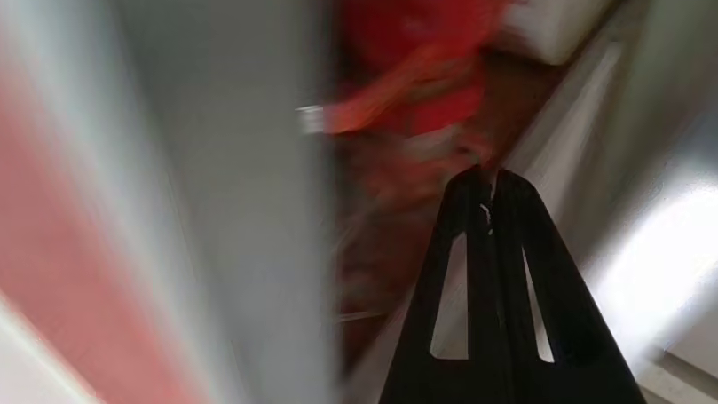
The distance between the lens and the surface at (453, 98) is 14.0 inches.
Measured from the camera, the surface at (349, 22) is 12.1 inches away.
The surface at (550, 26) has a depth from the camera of 18.3 inches.
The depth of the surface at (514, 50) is 20.1 inches.
